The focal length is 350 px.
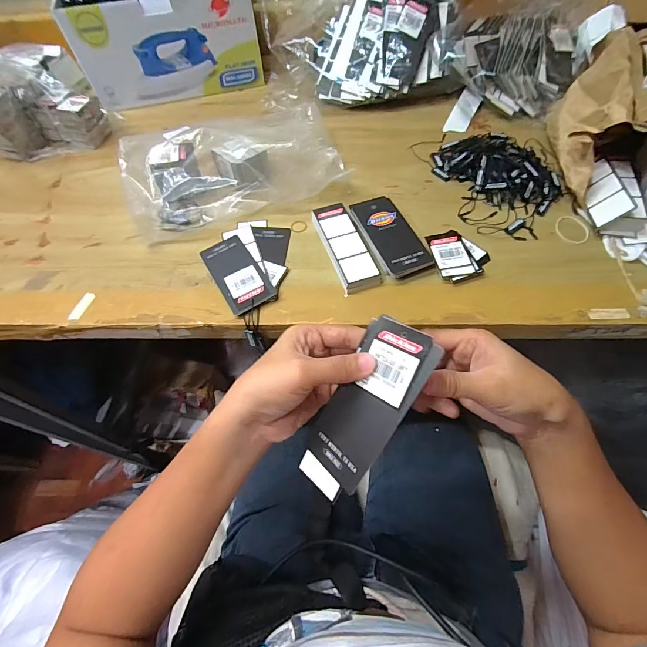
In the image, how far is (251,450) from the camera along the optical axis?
0.771 ft

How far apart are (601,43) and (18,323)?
2.512 ft

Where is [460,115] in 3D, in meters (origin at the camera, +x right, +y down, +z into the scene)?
(0.204, -0.310, 0.523)

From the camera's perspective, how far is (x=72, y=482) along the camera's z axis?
109.0 cm

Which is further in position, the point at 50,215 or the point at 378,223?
the point at 50,215

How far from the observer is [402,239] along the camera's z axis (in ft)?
1.267

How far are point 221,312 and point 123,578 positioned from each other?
0.223 metres

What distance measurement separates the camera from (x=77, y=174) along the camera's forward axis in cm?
49.5

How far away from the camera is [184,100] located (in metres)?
0.600

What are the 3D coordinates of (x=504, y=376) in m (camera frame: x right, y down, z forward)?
(0.122, 0.035, 0.237)

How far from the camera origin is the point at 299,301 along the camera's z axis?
368mm

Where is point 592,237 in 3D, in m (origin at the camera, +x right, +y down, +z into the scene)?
(0.303, -0.097, 0.396)

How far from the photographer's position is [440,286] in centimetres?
36.6

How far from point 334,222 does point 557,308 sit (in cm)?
24.9

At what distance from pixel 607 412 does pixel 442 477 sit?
21.06 inches

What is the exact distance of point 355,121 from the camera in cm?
55.5

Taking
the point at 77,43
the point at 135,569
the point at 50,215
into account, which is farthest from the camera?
the point at 77,43

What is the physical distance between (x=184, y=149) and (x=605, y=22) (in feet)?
1.818

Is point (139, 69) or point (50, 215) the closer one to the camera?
point (50, 215)

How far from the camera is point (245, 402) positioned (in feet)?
0.717

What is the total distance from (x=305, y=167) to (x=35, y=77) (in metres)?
0.389

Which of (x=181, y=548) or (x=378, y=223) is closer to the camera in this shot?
(x=181, y=548)

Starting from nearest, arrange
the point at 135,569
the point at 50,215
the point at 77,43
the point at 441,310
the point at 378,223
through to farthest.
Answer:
the point at 135,569
the point at 441,310
the point at 378,223
the point at 50,215
the point at 77,43
